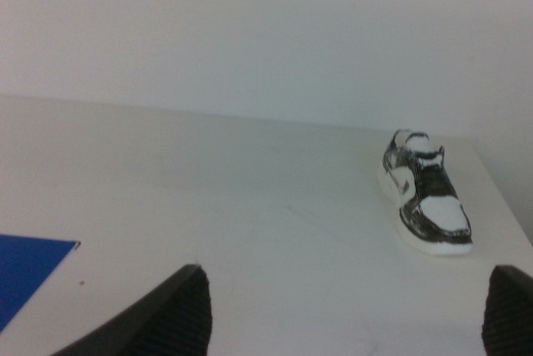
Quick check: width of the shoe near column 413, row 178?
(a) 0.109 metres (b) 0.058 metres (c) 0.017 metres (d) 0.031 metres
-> (b) 0.058 metres
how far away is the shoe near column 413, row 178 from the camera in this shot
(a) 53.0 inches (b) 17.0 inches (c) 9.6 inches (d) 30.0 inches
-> (b) 17.0 inches
